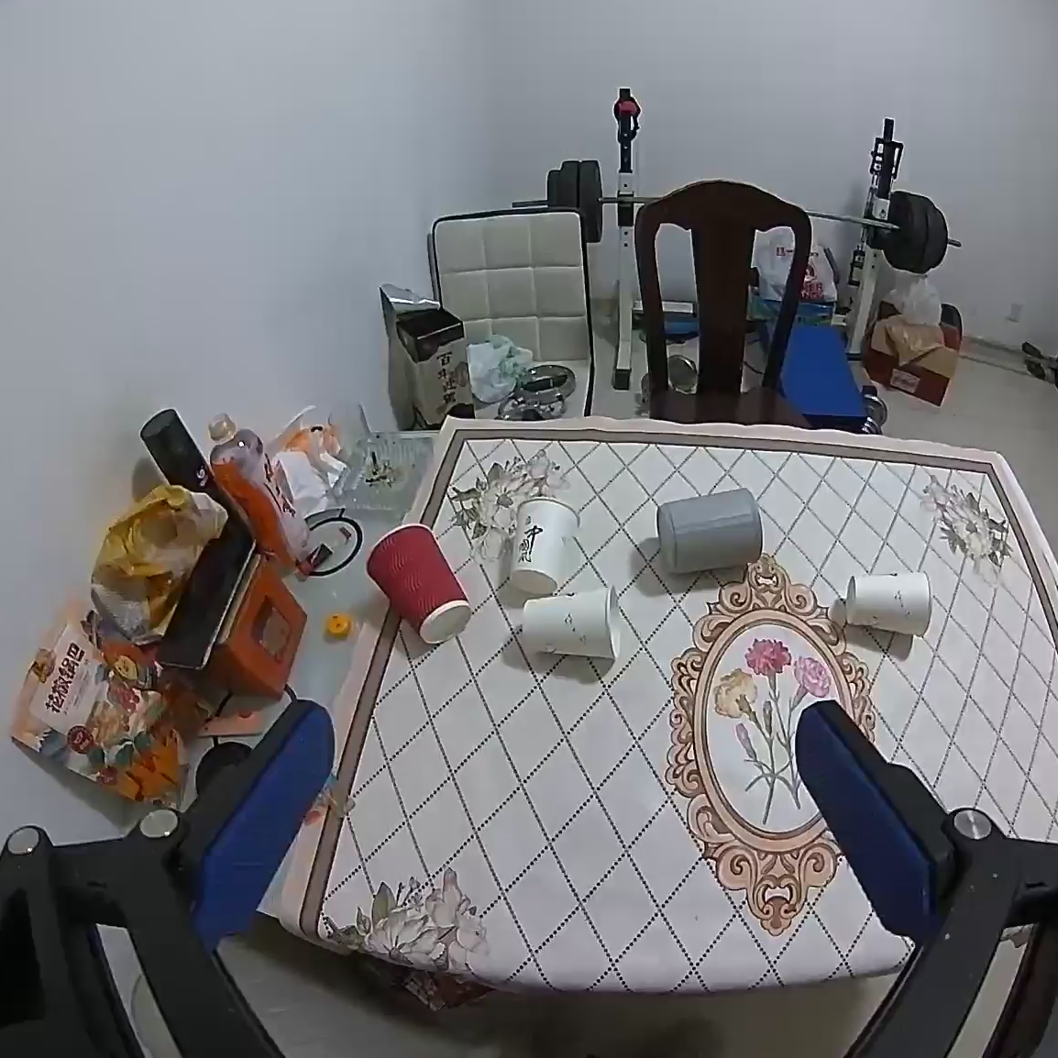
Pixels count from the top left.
[request] If this photo were flipped top-to-bottom, which side of the red ribbed paper cup at (417, 583) would the grey cup at (709, 530) be on: right or left?
Options: left | right
[reply] right
[request] Does hugging the left side of the frame give more or less clearance from the grey cup at (709, 530) than hugging the right side?
Options: more | less
[reply] more
